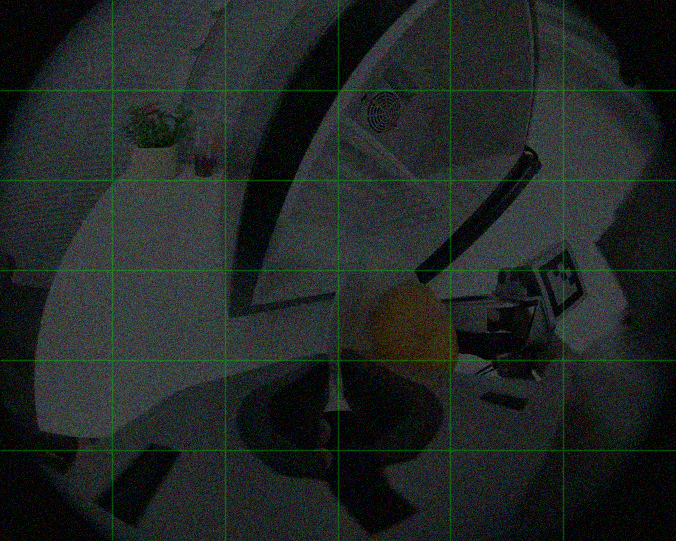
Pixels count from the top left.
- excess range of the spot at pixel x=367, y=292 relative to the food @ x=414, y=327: 1 inch.
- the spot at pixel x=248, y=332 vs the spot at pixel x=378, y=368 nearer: The spot at pixel x=378, y=368.
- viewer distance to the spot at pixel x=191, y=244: 8 inches.
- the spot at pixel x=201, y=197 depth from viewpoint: 10 inches.
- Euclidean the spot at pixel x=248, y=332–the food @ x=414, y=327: 7 inches.
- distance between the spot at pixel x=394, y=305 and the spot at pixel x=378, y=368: 2 inches.
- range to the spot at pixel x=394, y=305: 4 inches.
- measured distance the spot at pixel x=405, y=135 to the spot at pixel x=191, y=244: 19 inches.
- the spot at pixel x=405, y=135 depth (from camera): 11 inches.
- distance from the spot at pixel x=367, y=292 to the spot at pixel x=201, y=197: 15 inches.
